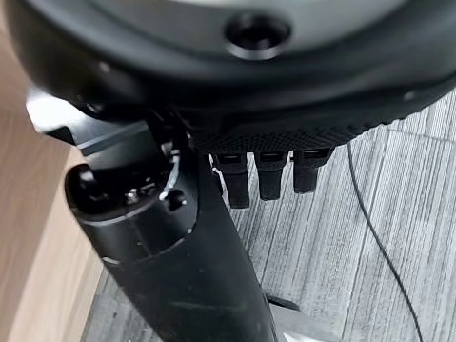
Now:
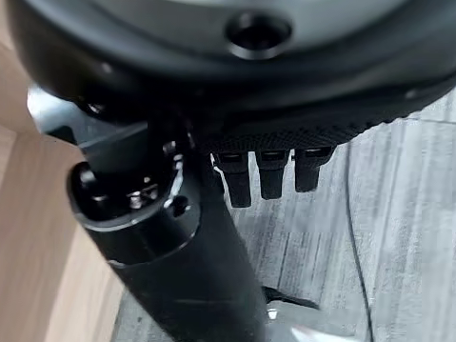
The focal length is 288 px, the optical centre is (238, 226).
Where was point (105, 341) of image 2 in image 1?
[75, 338]
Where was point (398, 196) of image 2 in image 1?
[379, 204]
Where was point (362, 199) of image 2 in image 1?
[345, 205]
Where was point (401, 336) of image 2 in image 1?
[374, 338]
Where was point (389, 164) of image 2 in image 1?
[373, 172]
